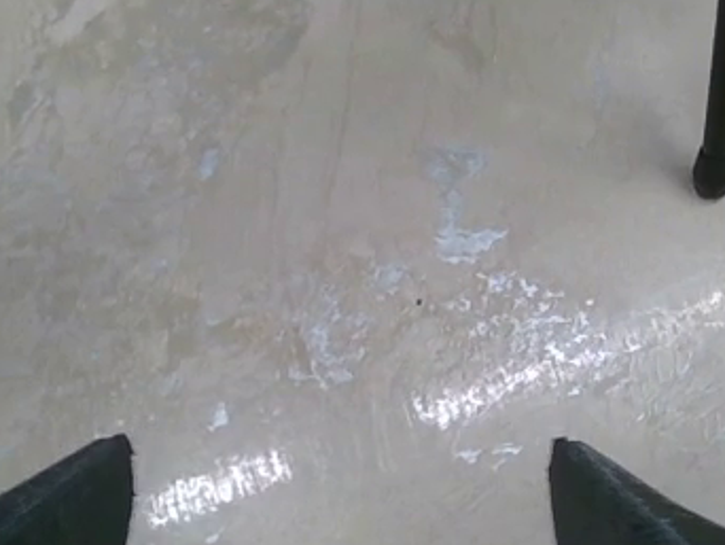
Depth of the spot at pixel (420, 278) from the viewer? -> Close to 14.7 in.
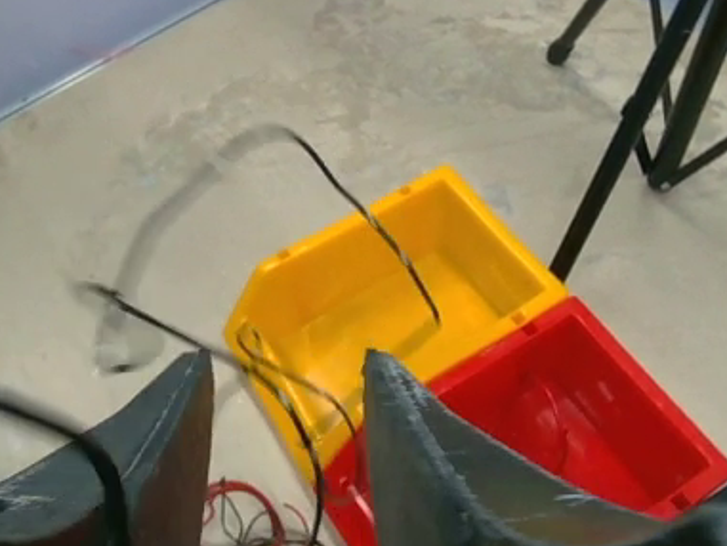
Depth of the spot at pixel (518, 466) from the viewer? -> Close to 3.5 in.
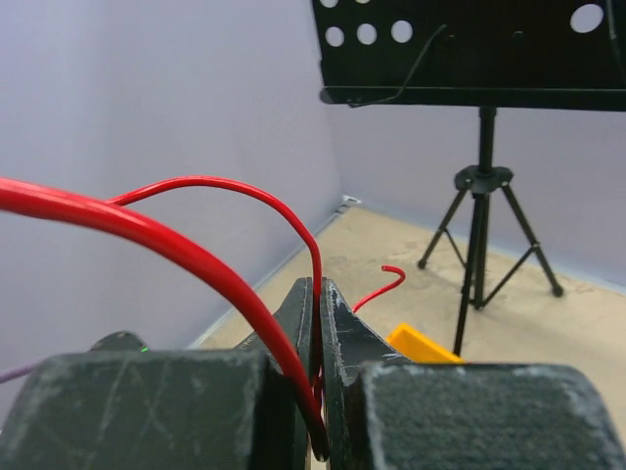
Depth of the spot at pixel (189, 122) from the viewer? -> Close to 27.6 in.
